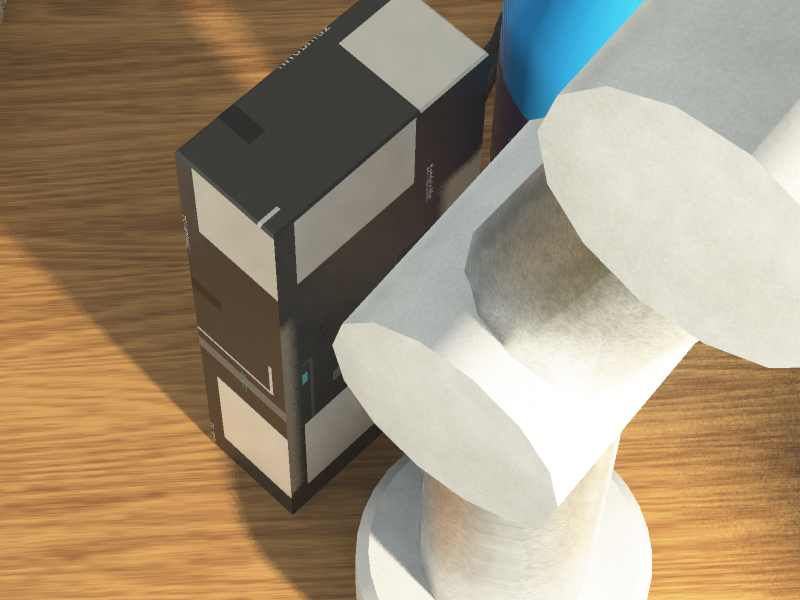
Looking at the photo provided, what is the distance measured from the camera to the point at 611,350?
0.526 meters

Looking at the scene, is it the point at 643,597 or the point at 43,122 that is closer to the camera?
the point at 643,597

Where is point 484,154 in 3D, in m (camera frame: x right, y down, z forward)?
(0.030, -0.052, 0.842)

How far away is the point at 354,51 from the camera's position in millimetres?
642

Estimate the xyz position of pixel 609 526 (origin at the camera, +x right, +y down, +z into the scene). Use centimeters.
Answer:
(6.5, 7.1, 73.7)

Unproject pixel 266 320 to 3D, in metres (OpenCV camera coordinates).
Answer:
(-0.037, 0.006, 0.662)

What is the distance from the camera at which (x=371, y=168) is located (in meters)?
0.633

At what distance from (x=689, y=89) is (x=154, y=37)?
481mm

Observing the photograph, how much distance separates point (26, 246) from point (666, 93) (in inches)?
17.66

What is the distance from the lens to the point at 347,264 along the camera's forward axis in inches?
26.19

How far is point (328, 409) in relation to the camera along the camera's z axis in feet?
2.405

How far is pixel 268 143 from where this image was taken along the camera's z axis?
62.8cm

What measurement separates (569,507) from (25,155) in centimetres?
28.7

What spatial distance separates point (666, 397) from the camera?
797 mm

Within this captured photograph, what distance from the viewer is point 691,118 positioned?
40.6cm

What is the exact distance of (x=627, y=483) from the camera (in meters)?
0.782

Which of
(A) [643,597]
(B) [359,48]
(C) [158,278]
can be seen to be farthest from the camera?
(C) [158,278]

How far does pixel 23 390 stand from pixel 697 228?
16.09 inches

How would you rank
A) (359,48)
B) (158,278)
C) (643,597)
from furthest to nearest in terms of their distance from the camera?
(158,278) → (643,597) → (359,48)

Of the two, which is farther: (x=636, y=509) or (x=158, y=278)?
(x=158, y=278)

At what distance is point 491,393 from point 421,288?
0.034 m

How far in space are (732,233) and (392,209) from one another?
24.7cm
